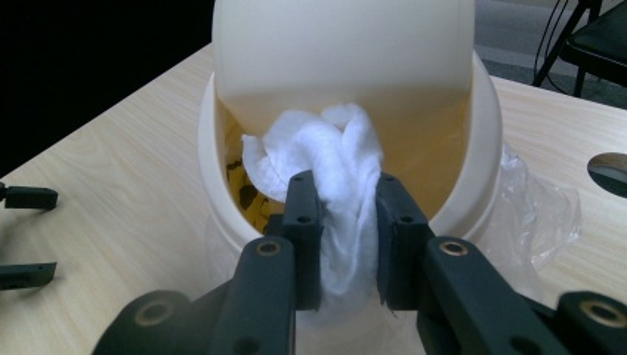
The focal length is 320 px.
> Taking depth into account, what's the distance between pixel (195, 88) and pixel (530, 292)?
44.8 centimeters
> In three-dimensional space, how far apart are pixel (178, 124) and pixel (175, 283)?
21.7 centimeters
> Find the real distance, not the image one, between pixel (429, 18) and pixel (364, 126).
5.4 centimeters
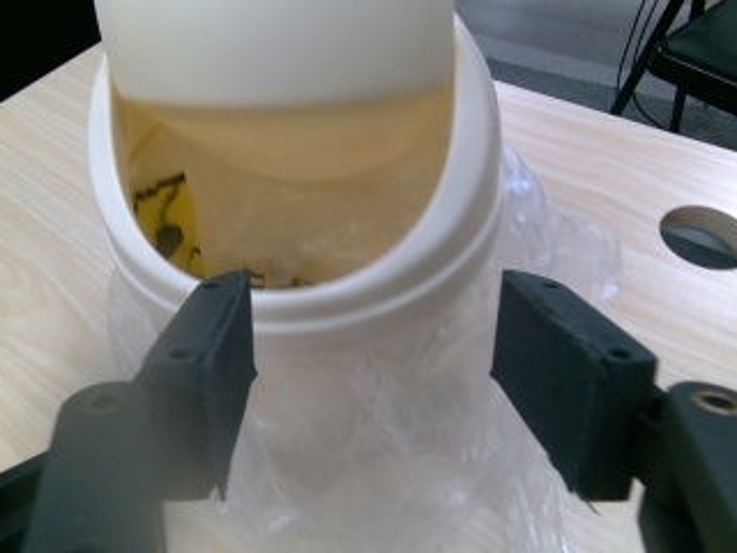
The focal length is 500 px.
> Taking depth into account, what's the distance between pixel (551, 291) and pixel (111, 337)?
27.0 centimeters
> In three-dimensional space, how far apart are pixel (254, 498) and pixel (86, 374)?
12.6 centimeters
> Find the real distance, not the image one, between pixel (595, 445) and pixel (701, 192).
31.9 centimeters
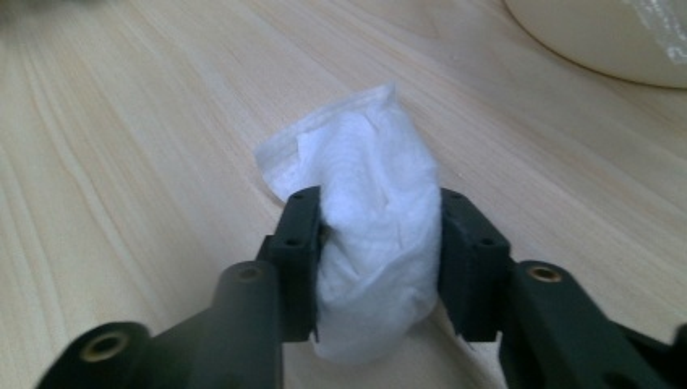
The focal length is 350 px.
> Taking depth into account, what's the distance between pixel (410, 274) and pixel (89, 195)?
12.8 centimeters
> In three-dimensional space, how far apart are pixel (302, 287) and pixel (569, 76)?
13.9 centimeters
> Find the real distance, not the image one, between pixel (365, 323) and pixel (668, 179).
11.6 centimeters
